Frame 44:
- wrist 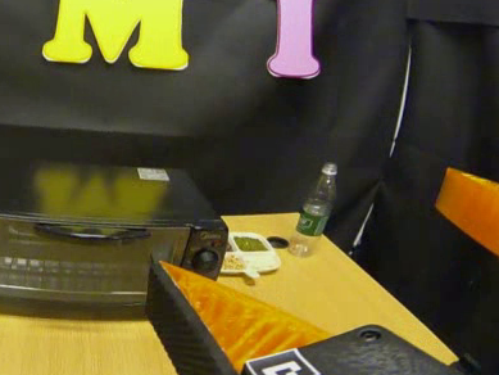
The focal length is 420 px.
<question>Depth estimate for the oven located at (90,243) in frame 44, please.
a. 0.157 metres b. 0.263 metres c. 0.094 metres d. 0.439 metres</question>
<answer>d</answer>
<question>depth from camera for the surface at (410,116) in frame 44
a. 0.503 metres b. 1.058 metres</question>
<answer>b</answer>
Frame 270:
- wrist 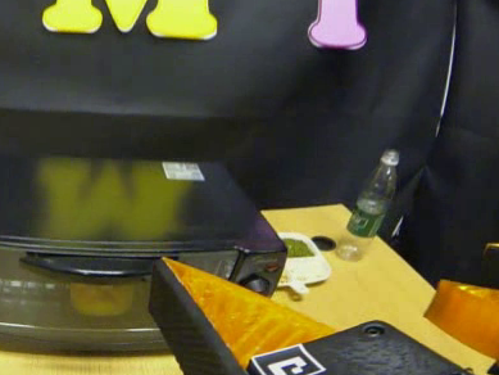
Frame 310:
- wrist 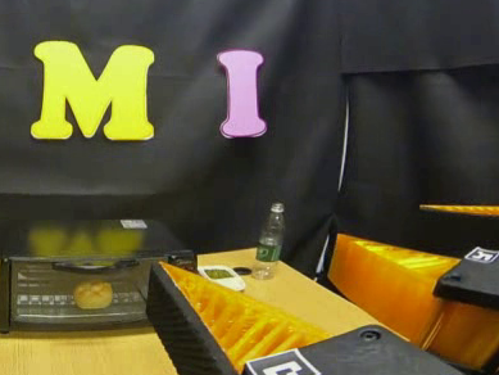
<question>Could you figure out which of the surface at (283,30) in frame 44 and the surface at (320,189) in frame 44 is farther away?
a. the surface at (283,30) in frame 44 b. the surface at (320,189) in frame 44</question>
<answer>a</answer>
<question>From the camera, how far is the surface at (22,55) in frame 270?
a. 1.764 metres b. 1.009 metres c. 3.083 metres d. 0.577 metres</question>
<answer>d</answer>
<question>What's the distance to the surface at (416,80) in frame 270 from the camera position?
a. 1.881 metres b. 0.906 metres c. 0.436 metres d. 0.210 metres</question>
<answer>b</answer>
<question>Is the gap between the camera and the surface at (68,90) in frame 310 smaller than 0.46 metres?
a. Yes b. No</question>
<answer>b</answer>
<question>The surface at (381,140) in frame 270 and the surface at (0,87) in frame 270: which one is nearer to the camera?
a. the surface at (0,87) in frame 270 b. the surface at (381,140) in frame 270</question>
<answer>a</answer>
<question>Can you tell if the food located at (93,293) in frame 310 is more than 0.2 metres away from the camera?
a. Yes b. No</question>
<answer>a</answer>
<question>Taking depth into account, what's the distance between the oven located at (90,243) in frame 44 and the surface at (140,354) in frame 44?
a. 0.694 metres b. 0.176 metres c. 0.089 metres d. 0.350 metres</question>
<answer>b</answer>
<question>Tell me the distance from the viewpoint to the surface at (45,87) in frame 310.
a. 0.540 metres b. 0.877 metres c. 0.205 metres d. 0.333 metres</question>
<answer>b</answer>
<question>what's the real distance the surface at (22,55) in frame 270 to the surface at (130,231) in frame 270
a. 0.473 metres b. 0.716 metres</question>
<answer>a</answer>
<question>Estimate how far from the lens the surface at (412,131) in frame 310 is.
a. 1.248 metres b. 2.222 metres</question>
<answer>a</answer>
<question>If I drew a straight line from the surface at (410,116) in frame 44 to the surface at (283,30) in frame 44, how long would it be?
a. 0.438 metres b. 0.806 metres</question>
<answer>a</answer>
